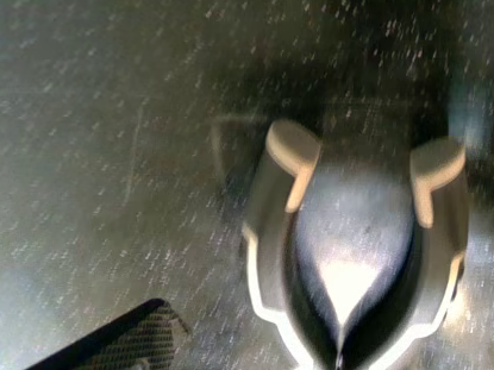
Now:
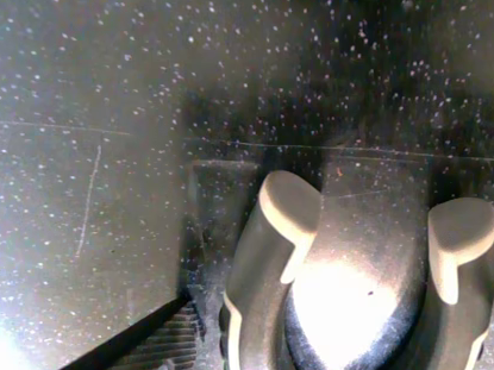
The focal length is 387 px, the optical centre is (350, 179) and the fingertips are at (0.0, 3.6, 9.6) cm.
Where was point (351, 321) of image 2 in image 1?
[353, 256]
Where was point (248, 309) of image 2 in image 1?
[263, 236]
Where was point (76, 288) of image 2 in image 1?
[125, 232]
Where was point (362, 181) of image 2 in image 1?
[353, 129]
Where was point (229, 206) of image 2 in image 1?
[245, 153]
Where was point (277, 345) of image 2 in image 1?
[288, 267]
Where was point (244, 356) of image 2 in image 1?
[262, 277]
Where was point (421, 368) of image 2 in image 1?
[413, 289]
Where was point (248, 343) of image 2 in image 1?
[264, 264]
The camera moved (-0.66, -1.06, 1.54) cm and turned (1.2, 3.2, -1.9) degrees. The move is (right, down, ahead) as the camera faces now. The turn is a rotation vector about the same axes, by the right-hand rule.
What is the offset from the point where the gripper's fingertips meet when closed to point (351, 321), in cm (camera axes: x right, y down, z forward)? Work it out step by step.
Match in image 1: (353, 256)
Lens distortion: small
With the camera's turn undone = (353, 256) rotated by (-1.2, -3.2, 1.9) degrees = (329, 264)
Shift in y = 264 − 321 = -57 px
Pixels from centre = 264 − 179 = 85 px
Depth = (focal length × move down − pixels from centre × move ahead) / shift = (387 × (-1.06) − 85 × 1.54) / (-57) = (-410.22 − 130.9) / (-57) = -541.12 / (-57) = 9.5 cm
Right of the camera = (x − centre x) × depth / focal length = (351 − 350) × 9.5 / 387 = 0.0 cm
Down from the camera = (y − centre y) × depth / focal length = (321 − 179) × 9.5 / 387 = 3.5 cm
From the fingertips = (right, down, depth) − fingertips = (0.0, 3.5, 9.5) − (0.0, 3.6, 9.6) = (0.0, -0.1, -0.1) cm
Would the fingertips close on that exact spot? yes
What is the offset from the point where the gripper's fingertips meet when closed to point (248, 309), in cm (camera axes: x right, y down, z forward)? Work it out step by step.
Match in image 1: (263, 236)
Lens distortion: small
With the camera's turn undone = (263, 236) rotated by (-1.2, -3.2, 1.9) degrees = (238, 242)
Shift in y = 242 − 309 = -67 px
Pixels from centre = 242 − 179 = 63 px
Depth = (focal length × move down − pixels from centre × move ahead) / shift = (387 × (-1.06) − 63 × 1.54) / (-67) = (-410.22 − 97.02) / (-67) = -507.24 / (-67) = 7.6 cm
Right of the camera = (x − centre x) × depth / focal length = (248 − 350) × 7.6 / 387 = -2.0 cm
Down from the camera = (y − centre y) × depth / focal length = (309 − 179) × 7.6 / 387 = 2.6 cm
From the fingertips = (right, down, depth) − fingertips = (-2.0, 2.6, 7.6) − (0.0, 3.6, 9.6) = (-2.0, -1.0, -2.0) cm
Would the fingertips close on that exact spot? no
